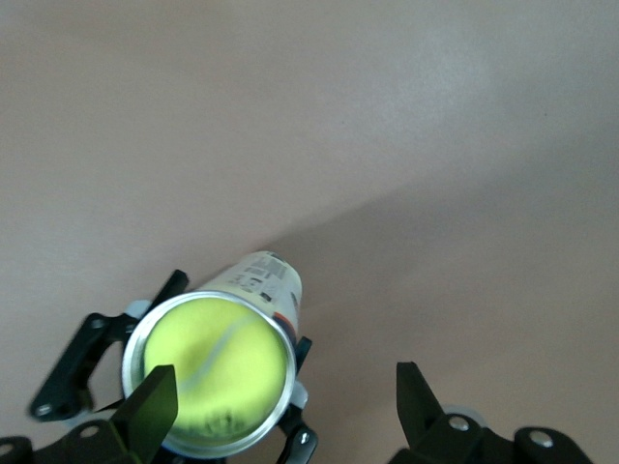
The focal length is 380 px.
what depth is pixel (308, 253) at
Use cm.
~36.7 centimeters
Say the depth of pixel (136, 311). Use cm.
~21.0 centimeters
For this image, is the camera closer to pixel (152, 67) or not, when compared with pixel (137, 352)?
no
Of pixel (130, 447) and pixel (296, 113), which one is farther from the camera?
pixel (296, 113)
Estimate the camera's range to pixel (123, 101). Use cm.
~34.2 centimeters
How distant is pixel (130, 447) from pixel (123, 101)? Use cm.
~32.0 centimeters
